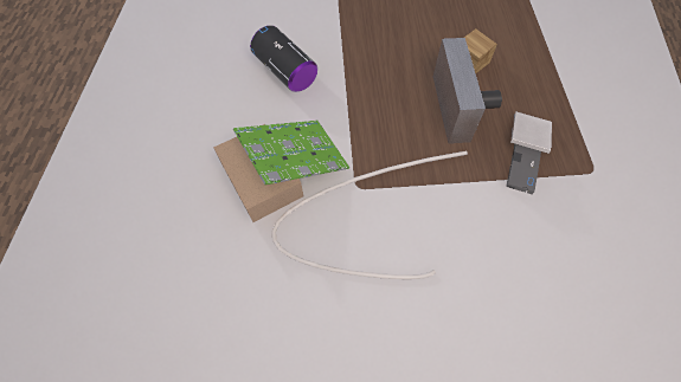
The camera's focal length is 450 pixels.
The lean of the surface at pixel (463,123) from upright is 0°.
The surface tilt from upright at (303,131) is 61°.
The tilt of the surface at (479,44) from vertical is 90°.
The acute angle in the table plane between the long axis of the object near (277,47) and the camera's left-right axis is 49°.
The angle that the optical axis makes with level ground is 64°.
